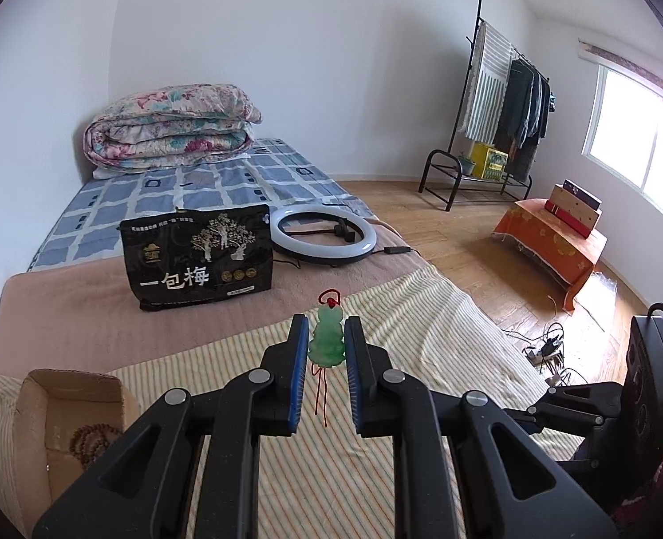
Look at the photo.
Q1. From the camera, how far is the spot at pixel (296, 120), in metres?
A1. Depth: 1.486 m.

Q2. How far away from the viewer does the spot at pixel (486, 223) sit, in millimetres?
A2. Maybe 1796 mm.

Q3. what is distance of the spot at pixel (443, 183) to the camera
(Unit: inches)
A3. The depth is 89.6 in.

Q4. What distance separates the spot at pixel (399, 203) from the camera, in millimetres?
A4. Estimated at 1777 mm.

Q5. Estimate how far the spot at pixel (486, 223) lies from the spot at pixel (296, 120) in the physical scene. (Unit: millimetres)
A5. About 1524 mm apart.

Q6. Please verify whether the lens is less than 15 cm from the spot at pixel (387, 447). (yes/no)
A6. no

